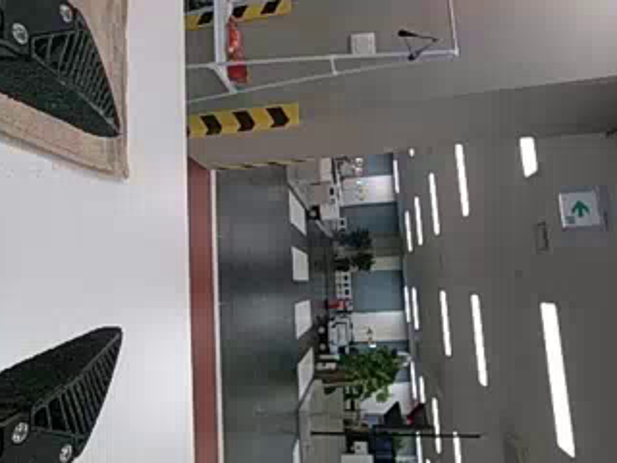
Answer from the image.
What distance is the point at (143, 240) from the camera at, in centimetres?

~50.3 centimetres

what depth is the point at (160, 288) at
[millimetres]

~540 millimetres

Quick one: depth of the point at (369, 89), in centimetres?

~217.5 centimetres

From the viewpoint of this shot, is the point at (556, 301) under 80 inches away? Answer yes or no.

No

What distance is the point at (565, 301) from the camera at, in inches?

~138.0 inches

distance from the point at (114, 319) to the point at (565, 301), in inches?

~151.8 inches

